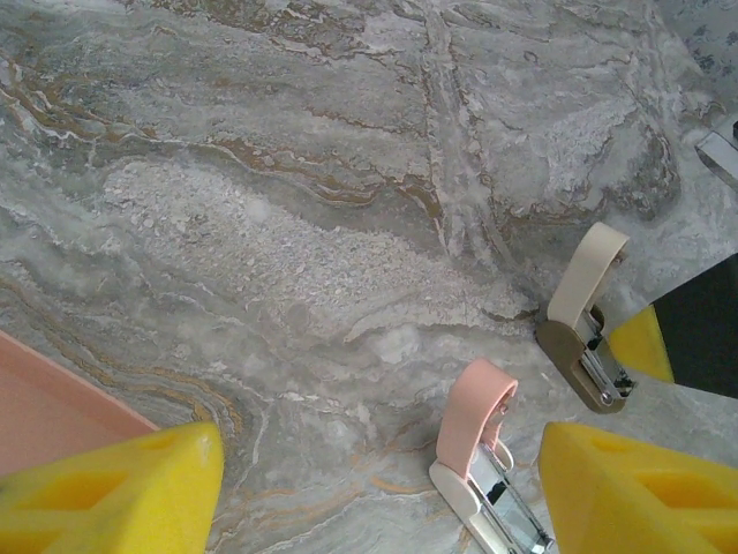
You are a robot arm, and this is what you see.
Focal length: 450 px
The surface at (451, 185) is how far from the camera? Answer: approx. 268 mm
Camera-to-surface at (683, 73) range? Answer: approx. 431 mm
Under 100 mm from the camera, the surface at (548, 410)? Answer: no
